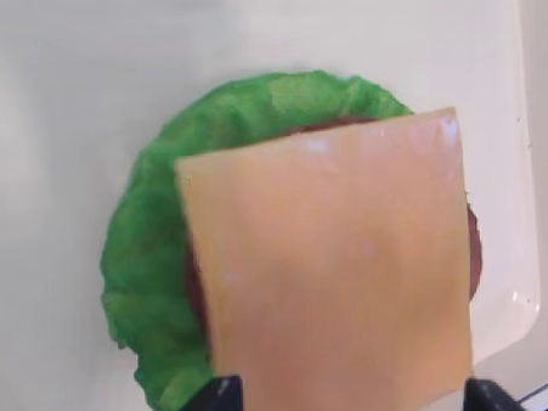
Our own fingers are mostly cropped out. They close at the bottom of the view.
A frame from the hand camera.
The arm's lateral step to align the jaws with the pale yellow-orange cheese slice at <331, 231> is 0.6 cm to the left.
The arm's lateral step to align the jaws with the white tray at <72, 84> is 7.5 cm to the left.
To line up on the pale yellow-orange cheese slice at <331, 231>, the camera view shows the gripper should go up.
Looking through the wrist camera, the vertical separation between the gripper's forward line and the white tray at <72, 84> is 5.6 cm up.
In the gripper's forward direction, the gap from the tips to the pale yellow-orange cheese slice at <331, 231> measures 4.4 cm.
